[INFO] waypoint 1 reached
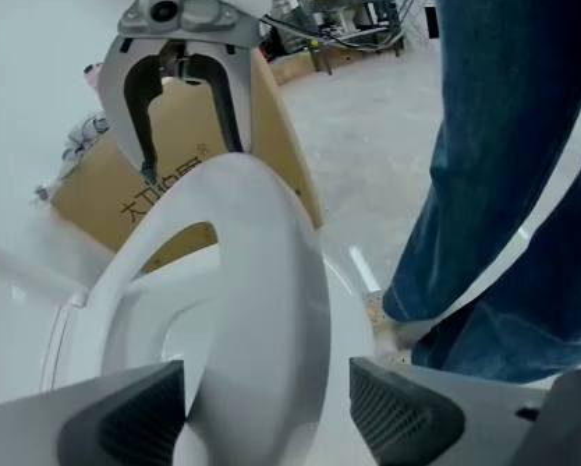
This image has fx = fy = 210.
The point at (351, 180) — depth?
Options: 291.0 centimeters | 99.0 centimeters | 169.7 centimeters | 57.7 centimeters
99.0 centimeters
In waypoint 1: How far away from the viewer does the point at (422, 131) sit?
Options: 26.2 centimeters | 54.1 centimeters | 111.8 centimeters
111.8 centimeters
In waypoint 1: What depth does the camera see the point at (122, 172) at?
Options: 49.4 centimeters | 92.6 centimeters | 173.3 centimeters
49.4 centimeters
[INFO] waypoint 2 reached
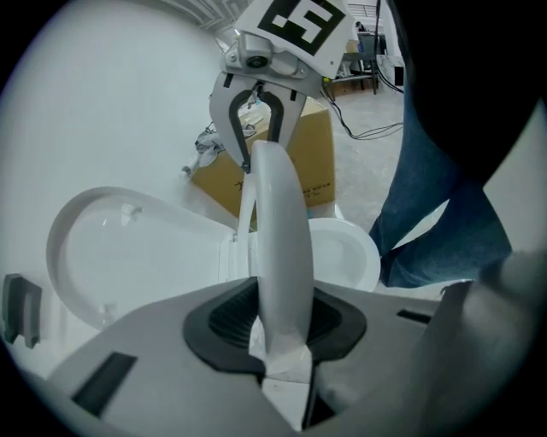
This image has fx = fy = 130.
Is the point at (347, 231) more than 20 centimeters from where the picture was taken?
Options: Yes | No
Yes
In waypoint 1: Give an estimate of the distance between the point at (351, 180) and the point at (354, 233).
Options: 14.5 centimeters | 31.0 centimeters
31.0 centimeters
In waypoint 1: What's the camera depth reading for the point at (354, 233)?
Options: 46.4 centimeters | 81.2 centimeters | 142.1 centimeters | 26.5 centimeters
81.2 centimeters
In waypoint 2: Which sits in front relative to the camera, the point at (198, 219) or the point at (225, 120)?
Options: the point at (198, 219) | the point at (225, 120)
the point at (225, 120)
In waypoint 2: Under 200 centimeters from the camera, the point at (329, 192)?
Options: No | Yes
Yes
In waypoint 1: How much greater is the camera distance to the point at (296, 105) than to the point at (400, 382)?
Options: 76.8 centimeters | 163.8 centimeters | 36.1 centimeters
163.8 centimeters
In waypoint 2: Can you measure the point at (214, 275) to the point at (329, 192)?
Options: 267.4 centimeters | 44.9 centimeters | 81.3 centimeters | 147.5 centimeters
81.3 centimeters
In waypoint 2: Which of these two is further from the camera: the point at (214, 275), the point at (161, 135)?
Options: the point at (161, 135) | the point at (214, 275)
the point at (161, 135)
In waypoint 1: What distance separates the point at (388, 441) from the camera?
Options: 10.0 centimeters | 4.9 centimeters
4.9 centimeters
